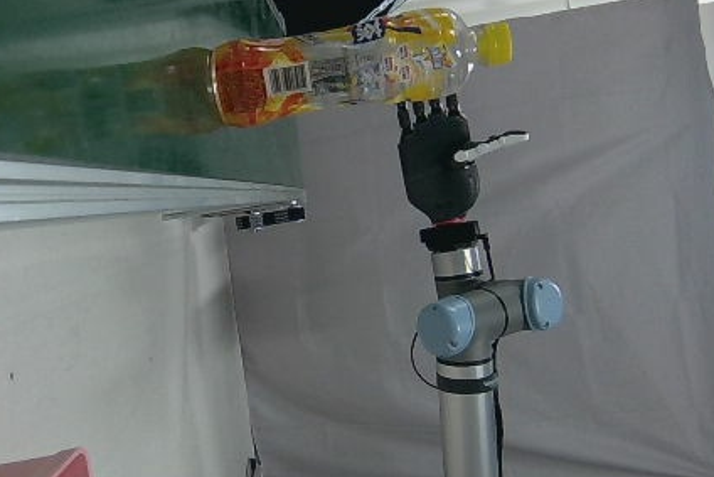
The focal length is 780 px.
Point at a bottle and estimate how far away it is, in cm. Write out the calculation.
Pixel: (420, 54)
Endpoints: (357, 26), (368, 99)
Apparent size = sqrt((368 - 357)**2 + (99 - 26)**2) = 74 px
Physical size ~ 5.7 cm
Depth = focal length * physical size / apparent size = 780 * 5.7 / 74 = 60.1 cm
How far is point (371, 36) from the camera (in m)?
0.602
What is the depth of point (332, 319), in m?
1.562
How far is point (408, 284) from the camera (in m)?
1.528
